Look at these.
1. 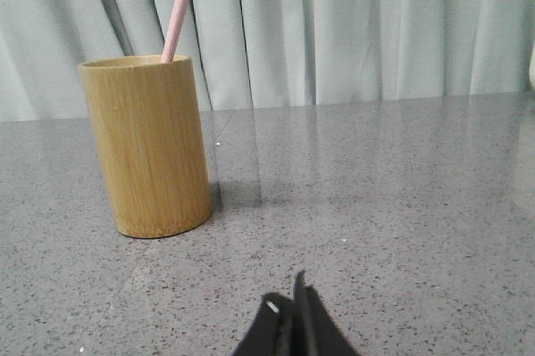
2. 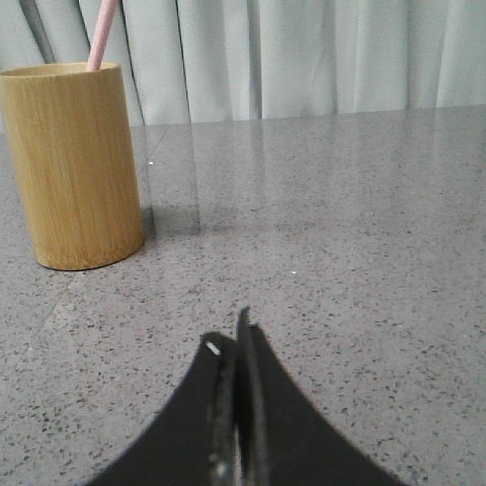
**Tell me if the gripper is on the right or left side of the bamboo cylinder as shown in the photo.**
right

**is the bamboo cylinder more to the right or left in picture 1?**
left

